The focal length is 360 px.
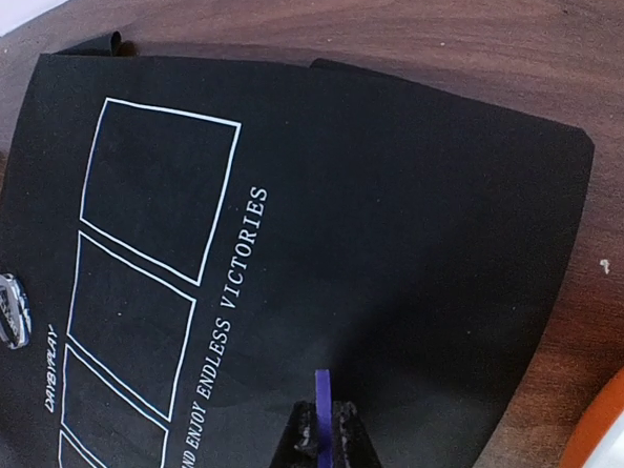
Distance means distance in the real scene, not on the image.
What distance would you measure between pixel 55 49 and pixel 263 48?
23.6 cm

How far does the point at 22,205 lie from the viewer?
0.682 feet

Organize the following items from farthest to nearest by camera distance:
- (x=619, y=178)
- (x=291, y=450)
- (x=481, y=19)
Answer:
(x=481, y=19), (x=619, y=178), (x=291, y=450)

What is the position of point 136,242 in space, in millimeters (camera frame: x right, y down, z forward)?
(-87, 4, 162)

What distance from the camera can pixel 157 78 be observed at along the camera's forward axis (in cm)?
15.8

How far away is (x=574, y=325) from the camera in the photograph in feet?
0.35

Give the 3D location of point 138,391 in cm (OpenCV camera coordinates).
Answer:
(-9.3, 8.4, 16.3)

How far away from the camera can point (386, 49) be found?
0.14 m

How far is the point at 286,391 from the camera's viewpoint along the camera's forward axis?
0.438 ft

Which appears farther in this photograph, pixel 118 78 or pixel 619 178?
pixel 118 78

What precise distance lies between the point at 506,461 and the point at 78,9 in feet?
1.41

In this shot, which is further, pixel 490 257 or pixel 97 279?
pixel 97 279

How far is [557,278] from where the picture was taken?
0.332 ft

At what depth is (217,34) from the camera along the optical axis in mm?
167

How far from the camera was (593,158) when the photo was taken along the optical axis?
0.10 metres

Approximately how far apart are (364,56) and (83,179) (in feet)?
0.55

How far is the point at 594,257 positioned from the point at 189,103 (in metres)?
0.18

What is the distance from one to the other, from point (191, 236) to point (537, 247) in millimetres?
137

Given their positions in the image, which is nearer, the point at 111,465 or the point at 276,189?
the point at 276,189

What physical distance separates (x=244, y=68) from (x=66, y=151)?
0.441ft

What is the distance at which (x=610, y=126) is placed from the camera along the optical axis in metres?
0.10

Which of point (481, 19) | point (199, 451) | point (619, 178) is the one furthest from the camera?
point (199, 451)

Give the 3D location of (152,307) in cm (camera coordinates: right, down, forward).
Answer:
(-7.7, 3.6, 15.9)
